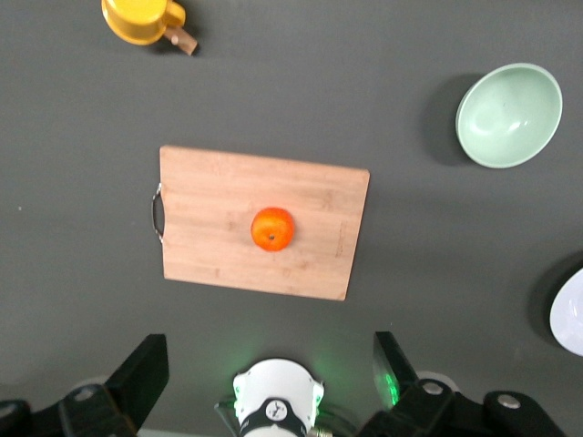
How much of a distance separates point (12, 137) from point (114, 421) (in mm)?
655

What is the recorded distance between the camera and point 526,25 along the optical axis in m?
0.476

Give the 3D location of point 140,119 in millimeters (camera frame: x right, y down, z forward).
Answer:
(-238, -159, 545)

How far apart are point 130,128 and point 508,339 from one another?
766 mm

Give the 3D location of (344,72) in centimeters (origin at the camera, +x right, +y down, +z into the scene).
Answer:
(7.3, -21.7, 50.7)

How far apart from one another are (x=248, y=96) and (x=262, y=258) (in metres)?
0.265

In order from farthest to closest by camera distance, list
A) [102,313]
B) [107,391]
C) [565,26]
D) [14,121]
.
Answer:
[102,313] → [14,121] → [565,26] → [107,391]

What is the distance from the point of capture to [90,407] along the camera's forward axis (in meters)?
0.098

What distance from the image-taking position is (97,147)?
56.4 centimetres

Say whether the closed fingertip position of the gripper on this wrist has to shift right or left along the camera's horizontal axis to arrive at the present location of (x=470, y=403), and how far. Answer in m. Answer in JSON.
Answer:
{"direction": "right", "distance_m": 0.064}

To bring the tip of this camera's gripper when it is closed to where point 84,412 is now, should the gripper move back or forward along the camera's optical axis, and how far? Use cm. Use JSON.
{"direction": "back", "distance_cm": 6.9}

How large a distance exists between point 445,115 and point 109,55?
0.503 m

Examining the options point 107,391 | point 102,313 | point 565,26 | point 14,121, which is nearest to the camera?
point 107,391

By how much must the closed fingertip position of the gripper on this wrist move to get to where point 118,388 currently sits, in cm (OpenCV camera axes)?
(-4.7, -0.8, -5.0)

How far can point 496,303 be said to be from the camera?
63.5 cm

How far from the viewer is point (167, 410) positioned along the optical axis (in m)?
0.770

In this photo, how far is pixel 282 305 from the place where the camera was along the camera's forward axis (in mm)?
656

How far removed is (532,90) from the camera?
18.97 inches

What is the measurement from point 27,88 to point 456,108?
0.648m

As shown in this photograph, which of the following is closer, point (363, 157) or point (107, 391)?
point (107, 391)

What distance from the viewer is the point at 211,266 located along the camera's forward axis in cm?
62.6

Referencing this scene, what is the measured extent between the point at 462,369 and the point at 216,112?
0.661m

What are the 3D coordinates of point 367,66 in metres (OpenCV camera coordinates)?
(0.105, -0.223, 0.503)

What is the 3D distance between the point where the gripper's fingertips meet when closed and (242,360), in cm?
59.2

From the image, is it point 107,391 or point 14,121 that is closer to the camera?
point 107,391

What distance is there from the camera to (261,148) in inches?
21.78

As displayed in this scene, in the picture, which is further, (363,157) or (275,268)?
(275,268)
